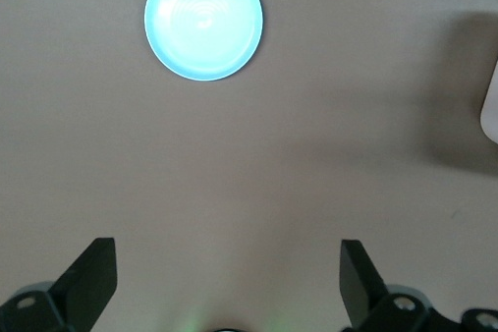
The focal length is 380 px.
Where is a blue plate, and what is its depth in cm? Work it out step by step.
Position in the image: (203, 19)
Edges: (144, 19), (262, 19)
Size in pixels = 262 - 144 = 118 px
Physical size ≈ 18.3 cm
Distance from the camera = focal length * physical size / size in pixels = 380 * 18.3 / 118 = 58.9 cm
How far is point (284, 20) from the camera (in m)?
0.60
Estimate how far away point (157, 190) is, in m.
0.67
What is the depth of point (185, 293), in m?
0.70
